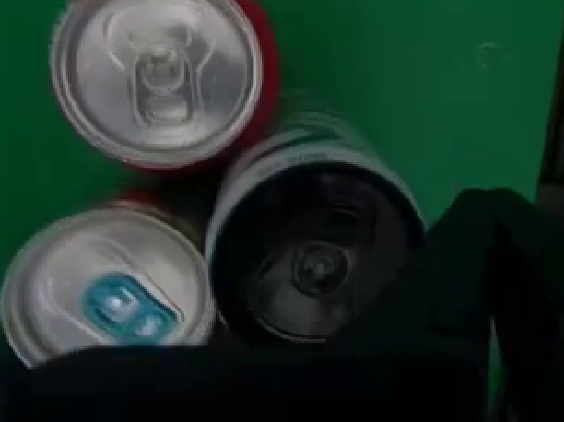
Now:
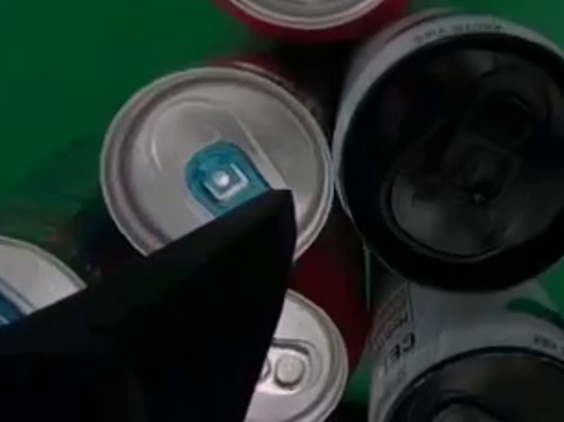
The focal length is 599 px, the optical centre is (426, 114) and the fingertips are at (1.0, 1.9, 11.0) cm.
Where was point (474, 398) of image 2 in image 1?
out of view
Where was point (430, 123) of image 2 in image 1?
[280, 237]
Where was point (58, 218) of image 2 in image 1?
out of view
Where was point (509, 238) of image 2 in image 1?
[349, 315]
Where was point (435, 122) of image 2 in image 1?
[285, 235]
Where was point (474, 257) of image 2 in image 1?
[324, 335]
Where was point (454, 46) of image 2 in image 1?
[291, 175]
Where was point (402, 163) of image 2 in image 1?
[263, 271]
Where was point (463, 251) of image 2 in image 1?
[315, 332]
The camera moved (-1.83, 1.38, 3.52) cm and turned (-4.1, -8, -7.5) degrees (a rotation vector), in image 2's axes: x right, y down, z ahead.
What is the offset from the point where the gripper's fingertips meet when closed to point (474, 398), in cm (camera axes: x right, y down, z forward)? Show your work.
Match in image 1: out of view, so can't triangulate
Depth by eye ≈ 12.8 cm
Right of the camera = (x − centre x) × depth ÷ focal length = (474 − 426) × 12.8 ÷ 599 = 1.0 cm
Down from the camera = (y − centre y) × depth ÷ focal length = (398 − 114) × 12.8 ÷ 599 = 6.1 cm
From the fingertips = (right, down, depth) − fingertips = (1.0, 6.1, 12.8) − (1.0, 1.9, 11.0) = (0.0, 4.2, 1.8) cm
Is that point where the fingertips would close? no
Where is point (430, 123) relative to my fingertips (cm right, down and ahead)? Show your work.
Match in image 1: (280, 237)
Lens distortion: small
With the camera's turn undone = (280, 237) rotated by (4.1, 8, 7.5) degrees = (356, 177)
Disparity in x = 356 − 430 = -74 px
Pixels from centre = 356 − 426 = -70 px
Depth = (focal length × move right − pixels from centre × move ahead) ÷ disparity = (599 × (-1.83) − (-70) × 3.52) ÷ (-74) = (-1096.17 − (-246.4)) ÷ (-74) = -849.77 ÷ (-74) = 11.5 cm
Right of the camera = (x − centre x) × depth ÷ focal length = (430 − 426) × 11.5 ÷ 599 = 0.1 cm
Down from the camera = (y − centre y) × depth ÷ focal length = (123 − 114) × 11.5 ÷ 599 = 0.2 cm
From the fingertips = (right, down, depth) − fingertips = (0.1, 0.2, 11.5) − (1.0, 1.9, 11.0) = (-0.9, -1.7, 0.5) cm
Is that point where the fingertips would close? maybe
